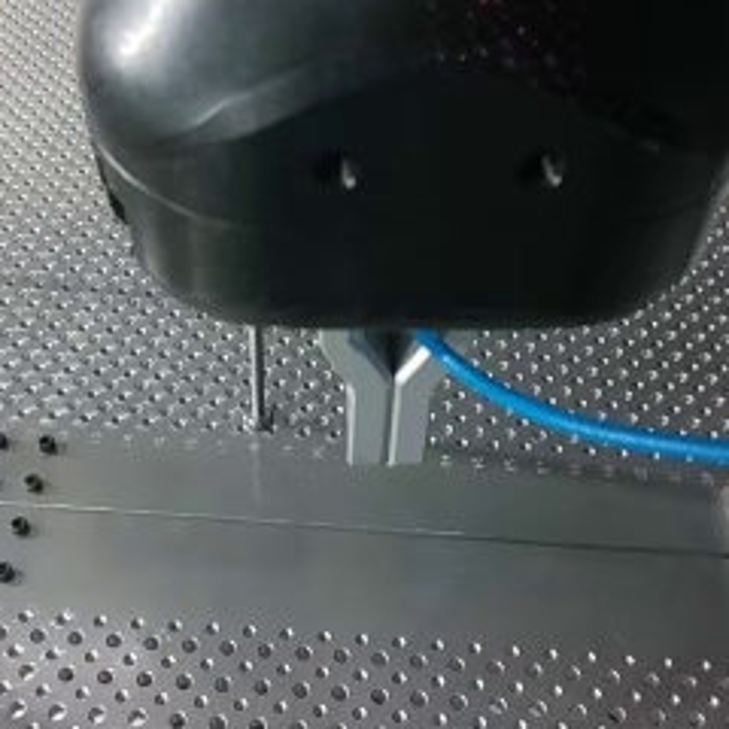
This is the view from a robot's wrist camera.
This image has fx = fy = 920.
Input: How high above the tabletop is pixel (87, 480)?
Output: Its height is 0.0 centimeters.
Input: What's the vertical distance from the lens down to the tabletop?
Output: It's 45.4 centimeters up.
